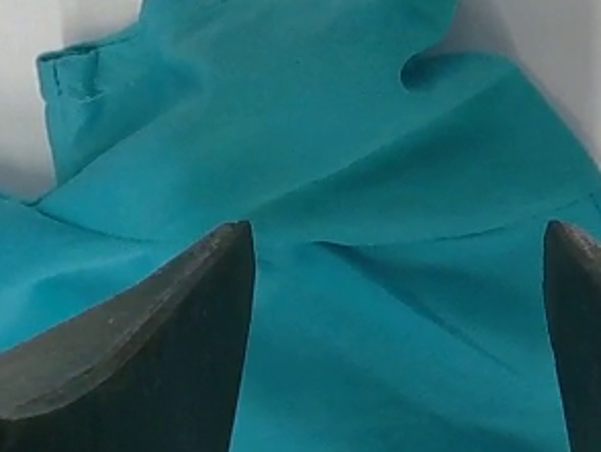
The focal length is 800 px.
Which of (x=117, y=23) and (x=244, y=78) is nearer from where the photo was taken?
(x=244, y=78)

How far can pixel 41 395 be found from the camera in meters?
0.077

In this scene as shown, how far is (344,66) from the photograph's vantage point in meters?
0.203

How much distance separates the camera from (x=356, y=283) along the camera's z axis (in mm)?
241

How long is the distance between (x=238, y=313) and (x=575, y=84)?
0.127 meters

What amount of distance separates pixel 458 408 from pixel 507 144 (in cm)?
8.0

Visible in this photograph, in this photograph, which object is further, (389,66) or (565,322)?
(389,66)

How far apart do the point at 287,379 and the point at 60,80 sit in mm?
117

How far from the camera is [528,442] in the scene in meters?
0.231

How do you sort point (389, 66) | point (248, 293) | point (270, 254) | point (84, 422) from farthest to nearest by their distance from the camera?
point (270, 254)
point (389, 66)
point (248, 293)
point (84, 422)

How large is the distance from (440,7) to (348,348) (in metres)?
0.107

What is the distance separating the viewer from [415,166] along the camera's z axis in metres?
0.225

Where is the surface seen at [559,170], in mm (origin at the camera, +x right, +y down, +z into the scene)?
(72, -15, 214)

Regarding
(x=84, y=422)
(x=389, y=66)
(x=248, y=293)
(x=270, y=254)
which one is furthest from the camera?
(x=270, y=254)

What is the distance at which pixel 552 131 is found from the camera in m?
0.213

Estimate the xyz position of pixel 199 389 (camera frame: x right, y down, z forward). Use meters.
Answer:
(-0.014, 0.022, 0.114)

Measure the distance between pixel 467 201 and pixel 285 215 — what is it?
5.3 centimetres

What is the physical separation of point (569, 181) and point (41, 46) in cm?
18.4

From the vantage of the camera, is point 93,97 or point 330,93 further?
point 93,97

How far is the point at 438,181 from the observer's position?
0.735 ft

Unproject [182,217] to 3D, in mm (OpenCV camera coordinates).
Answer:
(-34, -3, 240)

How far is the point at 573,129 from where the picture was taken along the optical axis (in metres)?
0.213

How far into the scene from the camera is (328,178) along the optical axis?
0.746 ft
